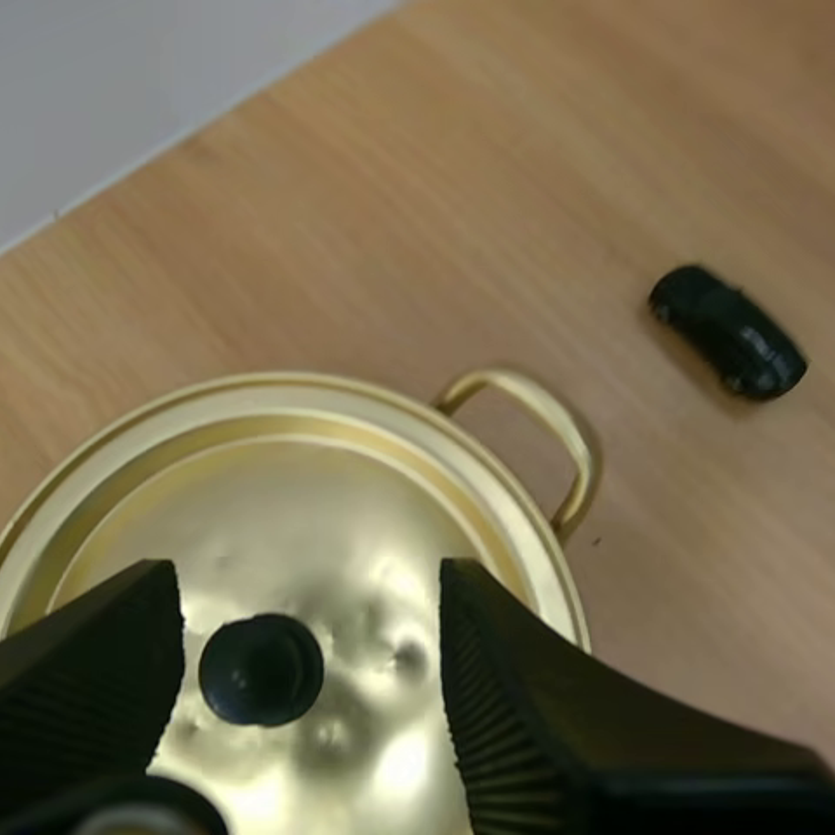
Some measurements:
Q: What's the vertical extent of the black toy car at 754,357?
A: 2.1 cm
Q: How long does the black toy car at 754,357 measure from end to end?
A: 6.7 cm
